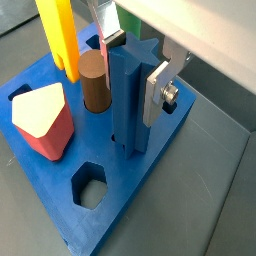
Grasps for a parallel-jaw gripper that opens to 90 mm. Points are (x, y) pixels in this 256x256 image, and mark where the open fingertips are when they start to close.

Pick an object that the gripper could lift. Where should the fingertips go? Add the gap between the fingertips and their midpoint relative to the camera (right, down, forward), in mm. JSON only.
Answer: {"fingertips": [[20, 155], [80, 107]], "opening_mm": 78, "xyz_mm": [-87, 2, 186]}

